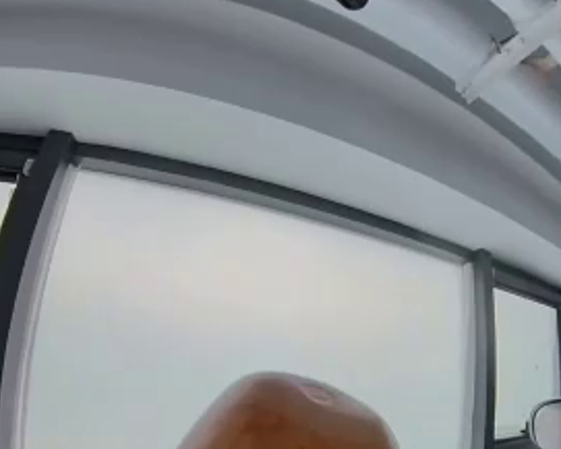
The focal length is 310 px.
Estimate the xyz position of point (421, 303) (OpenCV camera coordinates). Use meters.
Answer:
(0.560, 0.294, 1.139)

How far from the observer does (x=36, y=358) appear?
648 mm

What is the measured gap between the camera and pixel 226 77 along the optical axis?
76.1 centimetres

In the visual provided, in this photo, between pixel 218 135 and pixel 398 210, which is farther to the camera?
pixel 398 210

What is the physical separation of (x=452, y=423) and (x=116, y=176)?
1526 mm

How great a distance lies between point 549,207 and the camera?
1.175 metres

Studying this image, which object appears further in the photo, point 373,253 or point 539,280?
point 539,280

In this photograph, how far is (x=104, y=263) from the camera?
811mm

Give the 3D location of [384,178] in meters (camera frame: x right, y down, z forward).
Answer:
(0.306, -0.143, 0.927)

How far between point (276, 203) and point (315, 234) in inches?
6.87

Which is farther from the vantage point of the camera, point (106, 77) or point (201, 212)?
point (201, 212)

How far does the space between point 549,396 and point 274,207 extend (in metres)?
1.791

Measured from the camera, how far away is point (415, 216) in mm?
1089

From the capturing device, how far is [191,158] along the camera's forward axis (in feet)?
3.065

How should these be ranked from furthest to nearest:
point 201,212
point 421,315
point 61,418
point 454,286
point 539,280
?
point 539,280
point 454,286
point 421,315
point 201,212
point 61,418

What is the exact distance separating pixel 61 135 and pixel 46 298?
0.468 metres

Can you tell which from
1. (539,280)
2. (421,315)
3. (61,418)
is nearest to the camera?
(61,418)

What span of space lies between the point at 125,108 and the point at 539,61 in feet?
3.763

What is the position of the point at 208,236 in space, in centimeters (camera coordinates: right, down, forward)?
(-22.0, 3.4, 94.5)

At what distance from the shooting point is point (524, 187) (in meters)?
1.123

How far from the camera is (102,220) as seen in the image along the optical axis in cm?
85.6

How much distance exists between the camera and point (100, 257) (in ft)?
2.666

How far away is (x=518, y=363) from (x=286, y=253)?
4.162ft
